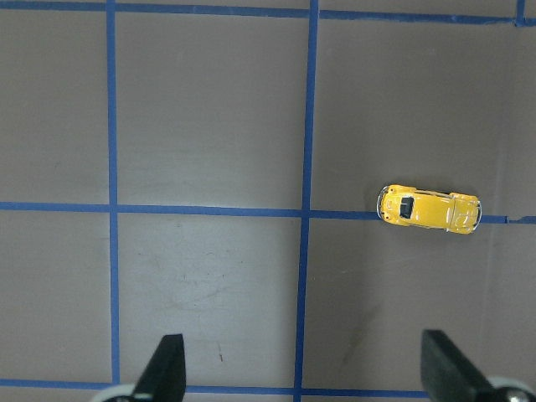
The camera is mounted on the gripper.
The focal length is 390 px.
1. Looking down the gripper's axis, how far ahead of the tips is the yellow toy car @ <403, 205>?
30.1 cm.
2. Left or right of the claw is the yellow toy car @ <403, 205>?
Right.
